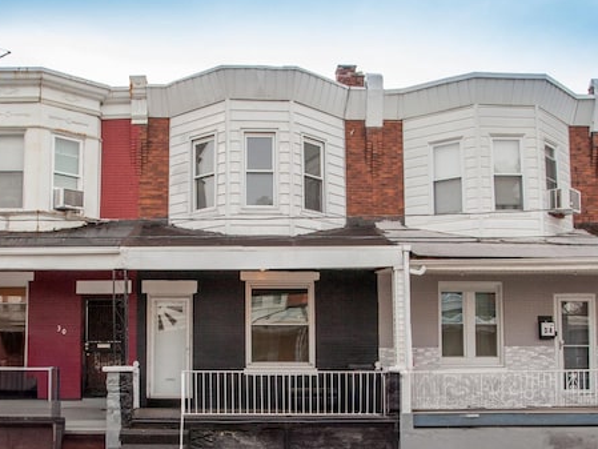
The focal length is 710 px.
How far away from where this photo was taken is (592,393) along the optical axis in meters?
12.0

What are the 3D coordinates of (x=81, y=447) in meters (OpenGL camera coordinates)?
(-3.38, -3.46, -10.76)

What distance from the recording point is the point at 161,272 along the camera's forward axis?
12.2 meters

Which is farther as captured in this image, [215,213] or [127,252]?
[215,213]

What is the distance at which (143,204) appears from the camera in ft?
42.5

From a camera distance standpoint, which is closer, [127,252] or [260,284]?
[127,252]

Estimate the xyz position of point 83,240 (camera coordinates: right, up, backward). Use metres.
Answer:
(-3.60, -0.26, -11.65)

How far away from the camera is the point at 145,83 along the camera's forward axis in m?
13.0

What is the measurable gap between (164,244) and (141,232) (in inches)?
53.9

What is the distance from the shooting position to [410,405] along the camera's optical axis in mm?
10729

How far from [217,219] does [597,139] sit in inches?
299

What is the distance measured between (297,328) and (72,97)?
585 cm

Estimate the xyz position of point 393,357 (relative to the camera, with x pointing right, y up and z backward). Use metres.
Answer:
(1.62, -2.29, -12.23)

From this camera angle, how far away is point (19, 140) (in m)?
12.6

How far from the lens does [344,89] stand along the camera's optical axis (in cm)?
1322

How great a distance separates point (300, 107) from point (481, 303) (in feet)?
15.6

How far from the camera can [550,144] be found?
13395 millimetres

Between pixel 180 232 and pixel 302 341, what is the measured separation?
2886mm

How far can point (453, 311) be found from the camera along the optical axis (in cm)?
1273

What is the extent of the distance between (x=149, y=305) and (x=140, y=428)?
2.47m

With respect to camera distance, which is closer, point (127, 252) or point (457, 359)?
point (127, 252)
